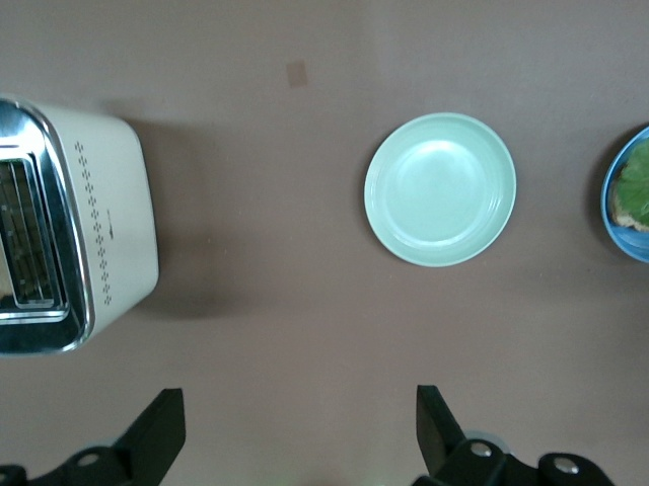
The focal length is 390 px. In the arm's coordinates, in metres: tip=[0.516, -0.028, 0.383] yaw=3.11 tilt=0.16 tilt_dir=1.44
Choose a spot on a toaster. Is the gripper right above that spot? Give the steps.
Toaster: at (79, 248)
Where the gripper would land: (324, 223)
Offset right in the picture ≈ -0.228 m
Offset up in the picture ≈ 0.015 m (as if seen from straight overhead; perspective puts the point's pixel below the landing spot)
Picture right, in the arm's axes = (cos(yaw), sin(yaw)) = (cos(3.11), sin(3.11)) = (-1.000, 0.032)
Picture up, in the arm's axes = (-sin(yaw), cos(yaw)) = (-0.032, -1.000)
Move = offset right × picture right + offset up × picture up = -0.228 × (-1.000, 0.032) + 0.015 × (-0.032, -1.000) = (0.228, -0.022) m
Goal = tip + move = (0.516, -0.028) + (0.228, -0.022) = (0.744, -0.050) m
Distance to move = √(0.228² + (-0.022)²) = 0.229 m
Lined up (within 0.02 m)? 0.229 ≥ 0.02, so no
